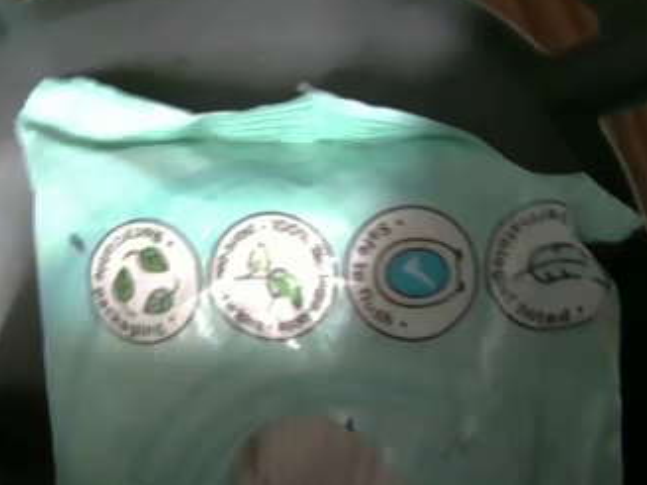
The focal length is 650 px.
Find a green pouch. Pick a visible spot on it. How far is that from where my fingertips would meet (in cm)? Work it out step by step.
Where the fingertips would meet: pixel (279, 430), depth: about 9.5 cm
Green pouch: pixel (313, 264), depth: about 7.0 cm
Ahead = object depth - fingertip depth = 7.0 - 9.5 = -2.5 cm
Right of the fingertips: about 0.4 cm
Down from the fingertips: about -2.7 cm
Distance = sqrt(ahead^2 + right^2 + down^2) = sqrt((-2.5)^2 + 0.4^2 + (-2.7)^2) = 3.7 cm
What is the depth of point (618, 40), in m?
0.07
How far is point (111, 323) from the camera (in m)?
0.07
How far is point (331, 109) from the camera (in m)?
0.07
